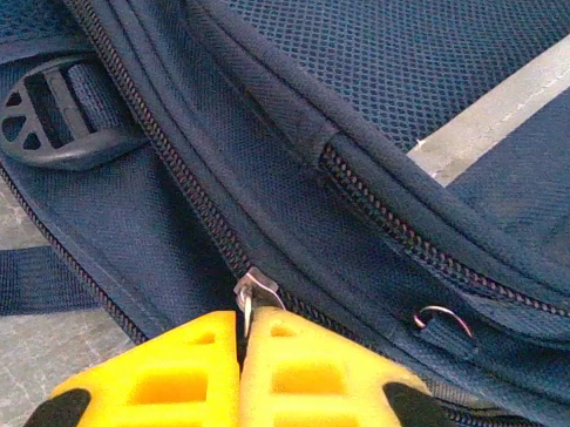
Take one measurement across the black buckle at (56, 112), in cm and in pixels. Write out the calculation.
Physical size ≈ 3.1 cm
Opposite edges: (32, 69), (87, 168)
Size in the image = √((87 - 32)² + (168 - 69)²) = 113 px
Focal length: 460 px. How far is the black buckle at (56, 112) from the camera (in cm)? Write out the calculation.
Depth = focal length · physical size / size in the image = 460 · 3.1 / 113 = 12.6 cm
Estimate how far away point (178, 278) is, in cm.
11.6
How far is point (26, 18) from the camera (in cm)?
13.1
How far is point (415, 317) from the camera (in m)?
0.098
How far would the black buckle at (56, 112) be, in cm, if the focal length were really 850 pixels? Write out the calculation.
Depth = focal length · physical size / size in the image = 850 · 3.1 / 113 = 23.3 cm
